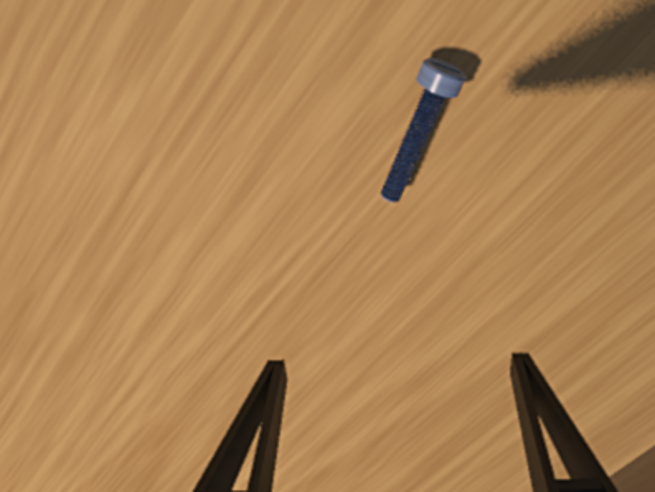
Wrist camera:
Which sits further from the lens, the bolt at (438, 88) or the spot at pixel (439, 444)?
the spot at pixel (439, 444)
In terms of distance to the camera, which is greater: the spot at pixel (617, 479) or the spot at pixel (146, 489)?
the spot at pixel (617, 479)
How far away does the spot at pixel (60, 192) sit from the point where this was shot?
237 mm
